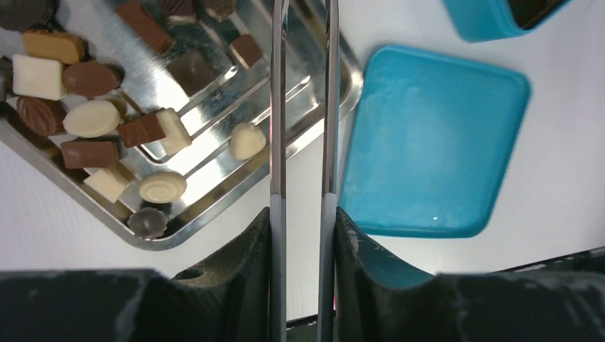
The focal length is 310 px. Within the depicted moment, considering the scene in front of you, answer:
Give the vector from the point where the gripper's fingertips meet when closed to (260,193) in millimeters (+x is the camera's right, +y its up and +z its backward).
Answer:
(-43, -2, -146)

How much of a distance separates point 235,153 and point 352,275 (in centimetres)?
21.5

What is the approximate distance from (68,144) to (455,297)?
0.921ft

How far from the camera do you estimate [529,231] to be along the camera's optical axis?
388 millimetres

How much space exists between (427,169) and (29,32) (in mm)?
347

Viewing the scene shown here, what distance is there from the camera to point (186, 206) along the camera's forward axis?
0.28m

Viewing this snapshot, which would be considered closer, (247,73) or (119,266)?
(247,73)

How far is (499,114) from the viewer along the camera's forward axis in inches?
12.82

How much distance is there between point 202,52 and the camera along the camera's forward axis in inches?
9.75

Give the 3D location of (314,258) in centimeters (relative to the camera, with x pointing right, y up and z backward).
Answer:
(0.8, -9.2, -33.0)

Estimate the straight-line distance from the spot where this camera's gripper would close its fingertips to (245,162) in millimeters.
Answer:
146

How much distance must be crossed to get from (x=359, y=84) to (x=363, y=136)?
50 mm

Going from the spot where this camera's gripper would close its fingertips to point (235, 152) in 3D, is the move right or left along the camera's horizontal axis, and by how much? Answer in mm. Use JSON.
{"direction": "left", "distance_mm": 61}

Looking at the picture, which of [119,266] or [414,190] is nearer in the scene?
[119,266]

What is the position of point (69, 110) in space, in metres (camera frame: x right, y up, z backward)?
(-0.185, 0.048, -0.238)

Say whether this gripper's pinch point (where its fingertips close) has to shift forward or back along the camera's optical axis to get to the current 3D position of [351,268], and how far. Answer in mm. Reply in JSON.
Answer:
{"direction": "back", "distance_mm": 74}

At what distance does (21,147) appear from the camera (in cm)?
23.0

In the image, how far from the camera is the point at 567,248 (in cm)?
41.3

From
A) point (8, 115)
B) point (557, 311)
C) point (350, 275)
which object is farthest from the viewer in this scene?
point (8, 115)

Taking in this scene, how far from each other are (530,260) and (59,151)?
0.54m

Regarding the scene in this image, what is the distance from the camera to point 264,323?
0.09m

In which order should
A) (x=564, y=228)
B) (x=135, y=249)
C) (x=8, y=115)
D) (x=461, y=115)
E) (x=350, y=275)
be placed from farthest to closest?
(x=564, y=228), (x=461, y=115), (x=135, y=249), (x=8, y=115), (x=350, y=275)

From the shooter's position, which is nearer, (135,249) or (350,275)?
(350,275)

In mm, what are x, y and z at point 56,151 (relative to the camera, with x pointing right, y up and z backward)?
(-200, 17, -243)

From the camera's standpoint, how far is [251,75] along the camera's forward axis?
0.26m

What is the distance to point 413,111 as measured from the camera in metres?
0.30

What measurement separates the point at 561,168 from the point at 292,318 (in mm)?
366
